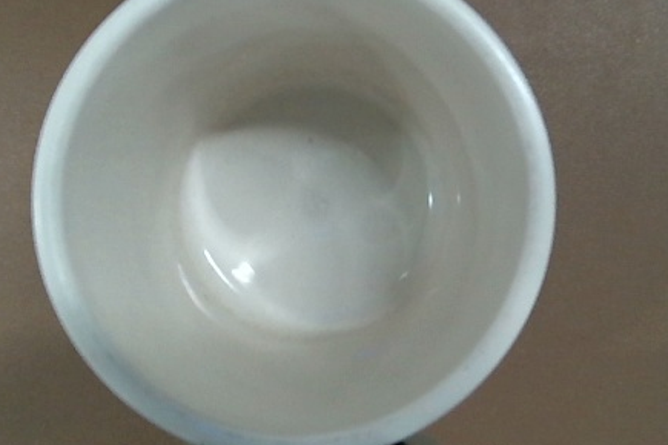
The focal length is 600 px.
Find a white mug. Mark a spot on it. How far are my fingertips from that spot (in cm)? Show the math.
Where the fingertips would meet: at (316, 402), depth ≈ 16.4 cm
White mug: at (295, 200), depth ≈ 17.5 cm
Ahead = object depth - fingertip depth = 17.5 - 16.4 = 1.1 cm
Right of the fingertips ≈ -0.7 cm
Down from the fingertips ≈ -5.6 cm
Straight-line distance = sqrt(ahead^2 + right^2 + down^2) = sqrt(1.1^2 + (-0.7)^2 + (-5.6)^2) = 5.7 cm
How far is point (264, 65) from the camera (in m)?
0.15
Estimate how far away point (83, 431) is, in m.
0.20
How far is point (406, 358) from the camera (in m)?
0.14
